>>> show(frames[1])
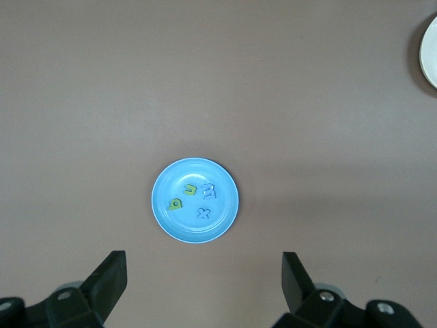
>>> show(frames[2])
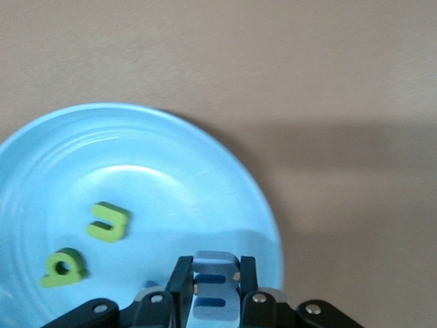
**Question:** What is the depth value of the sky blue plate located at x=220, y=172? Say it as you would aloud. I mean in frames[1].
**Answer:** sixty-one centimetres

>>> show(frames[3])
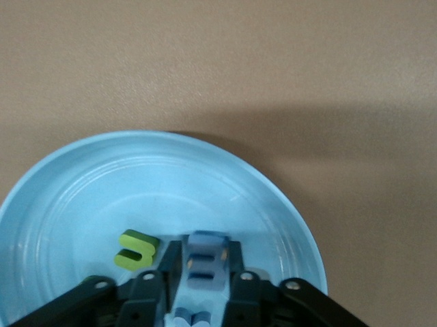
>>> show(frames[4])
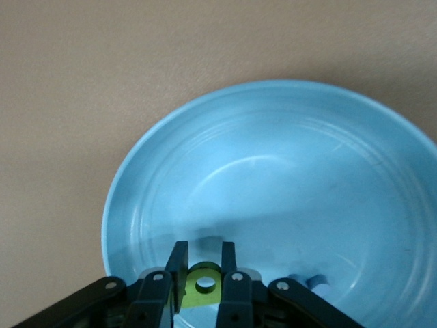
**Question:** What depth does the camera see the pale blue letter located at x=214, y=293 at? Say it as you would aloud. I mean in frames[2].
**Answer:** fifteen centimetres

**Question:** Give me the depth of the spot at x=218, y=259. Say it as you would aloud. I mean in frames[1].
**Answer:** sixty-four centimetres

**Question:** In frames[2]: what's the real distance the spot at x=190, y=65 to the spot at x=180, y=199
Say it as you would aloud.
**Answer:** eight centimetres

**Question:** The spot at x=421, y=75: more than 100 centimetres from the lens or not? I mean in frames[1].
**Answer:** no

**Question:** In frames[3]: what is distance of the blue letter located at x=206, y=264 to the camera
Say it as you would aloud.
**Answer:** fifteen centimetres

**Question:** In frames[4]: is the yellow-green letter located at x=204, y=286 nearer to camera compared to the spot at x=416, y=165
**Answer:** no

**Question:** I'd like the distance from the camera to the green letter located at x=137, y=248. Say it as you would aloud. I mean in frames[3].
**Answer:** sixteen centimetres

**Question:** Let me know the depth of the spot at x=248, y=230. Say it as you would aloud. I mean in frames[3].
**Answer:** sixteen centimetres

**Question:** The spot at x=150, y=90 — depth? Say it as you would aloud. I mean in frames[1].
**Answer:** sixty-one centimetres

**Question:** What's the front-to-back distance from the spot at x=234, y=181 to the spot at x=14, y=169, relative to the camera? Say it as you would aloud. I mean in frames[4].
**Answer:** three centimetres

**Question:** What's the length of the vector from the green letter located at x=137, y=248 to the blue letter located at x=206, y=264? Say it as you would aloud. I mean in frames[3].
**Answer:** four centimetres

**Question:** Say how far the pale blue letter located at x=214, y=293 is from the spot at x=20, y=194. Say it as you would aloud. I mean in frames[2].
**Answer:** fifteen centimetres

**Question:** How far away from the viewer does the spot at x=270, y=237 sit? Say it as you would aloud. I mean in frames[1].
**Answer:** sixty-three centimetres

